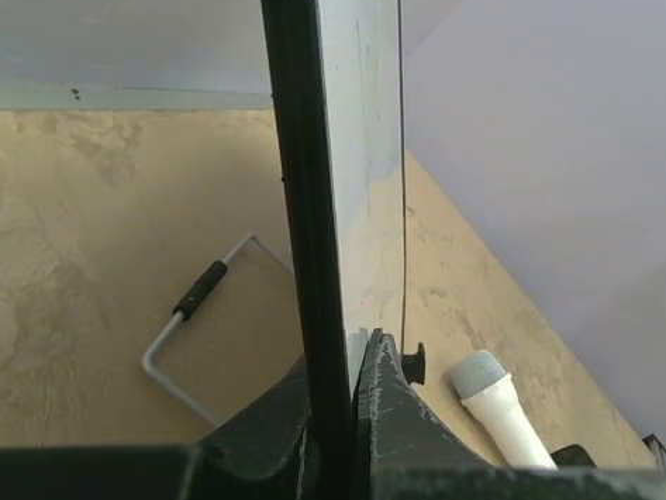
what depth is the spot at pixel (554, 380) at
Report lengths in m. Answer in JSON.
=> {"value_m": 0.684}
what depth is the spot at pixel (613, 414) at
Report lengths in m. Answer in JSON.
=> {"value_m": 0.785}
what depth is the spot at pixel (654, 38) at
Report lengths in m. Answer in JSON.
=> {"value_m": 0.727}
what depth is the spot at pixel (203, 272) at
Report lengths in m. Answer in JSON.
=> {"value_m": 0.341}
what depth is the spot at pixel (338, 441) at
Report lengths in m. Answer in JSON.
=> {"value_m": 0.088}
